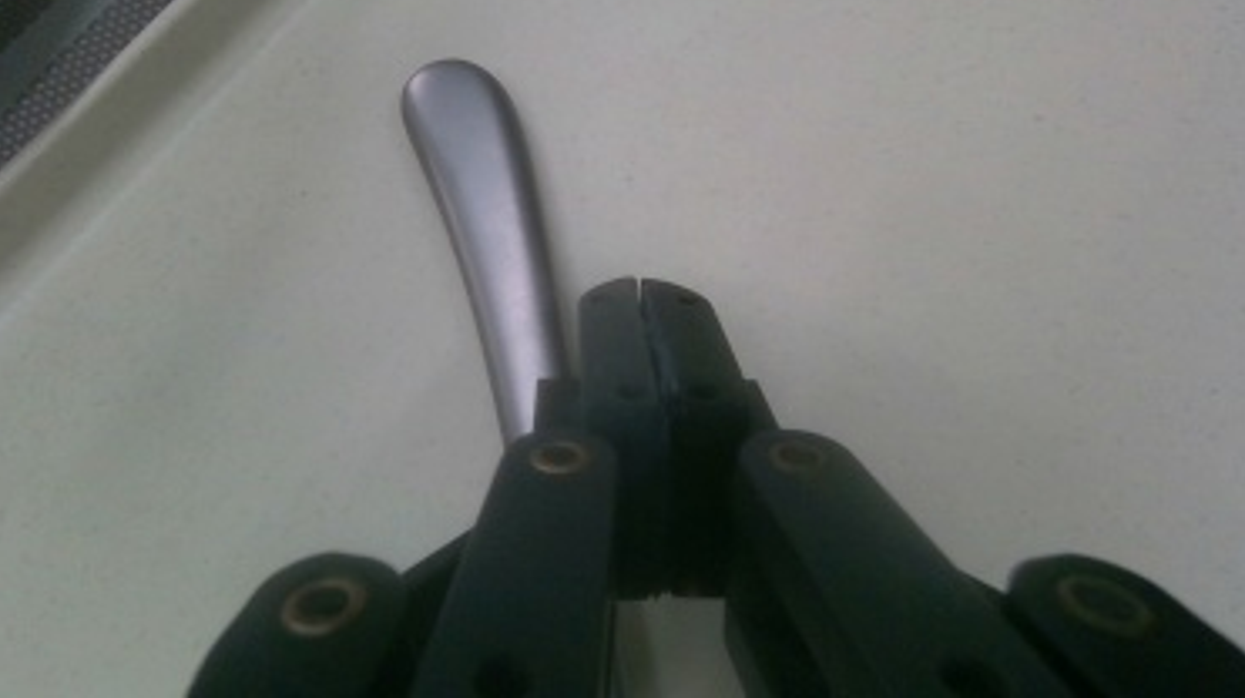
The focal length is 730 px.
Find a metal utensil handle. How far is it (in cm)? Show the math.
Position in the image: (461, 119)
Opposite edges: (457, 256), (541, 230)
Size in pixels = sqrt((541 - 457)^2 + (256 - 230)^2) = 88 px
Real size: about 1.4 cm
Depth = focal length * real size / size in pixels = 730 * 1.4 / 88 = 11.6 cm
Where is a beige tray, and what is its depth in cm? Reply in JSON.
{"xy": [901, 115], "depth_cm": 12.8}
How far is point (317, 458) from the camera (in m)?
0.114
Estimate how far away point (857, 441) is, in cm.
11.2
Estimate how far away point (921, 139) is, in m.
0.126
